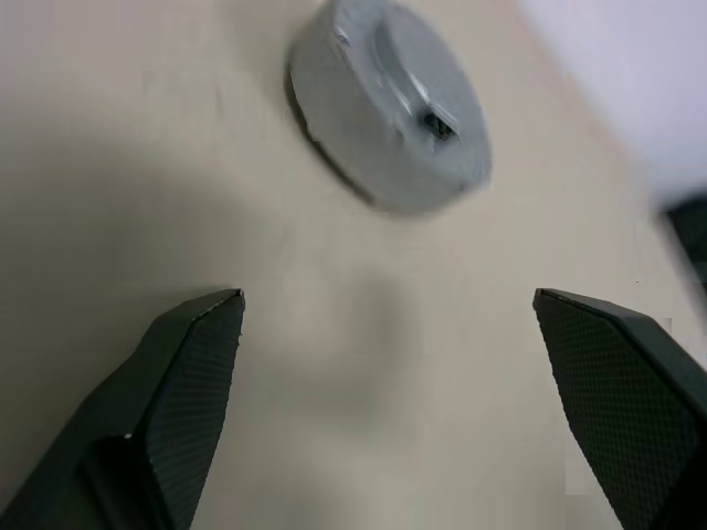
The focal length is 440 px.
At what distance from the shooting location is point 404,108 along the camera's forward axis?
0.419 feet

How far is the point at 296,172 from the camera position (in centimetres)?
13.0

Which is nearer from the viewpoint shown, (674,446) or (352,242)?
(674,446)

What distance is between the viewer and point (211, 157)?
111mm

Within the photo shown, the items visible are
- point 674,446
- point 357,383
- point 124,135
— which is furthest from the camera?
point 357,383

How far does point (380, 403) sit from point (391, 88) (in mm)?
90

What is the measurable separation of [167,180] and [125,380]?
54 mm

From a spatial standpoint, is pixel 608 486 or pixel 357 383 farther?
pixel 357 383

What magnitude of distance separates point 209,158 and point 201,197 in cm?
1.2

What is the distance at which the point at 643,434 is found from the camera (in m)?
0.07

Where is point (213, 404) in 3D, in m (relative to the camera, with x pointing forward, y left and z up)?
(0.077, 0.025, -0.025)

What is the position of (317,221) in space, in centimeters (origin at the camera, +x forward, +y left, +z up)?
(13.0, 1.1, 1.3)

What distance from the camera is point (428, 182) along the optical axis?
0.451ft

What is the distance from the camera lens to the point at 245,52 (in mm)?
132

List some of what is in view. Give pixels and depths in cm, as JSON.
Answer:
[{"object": "lid", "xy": [399, 105], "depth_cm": 12.6}]

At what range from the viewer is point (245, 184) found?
0.379ft

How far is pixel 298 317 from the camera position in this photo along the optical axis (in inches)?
4.46

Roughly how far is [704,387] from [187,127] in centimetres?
11.6
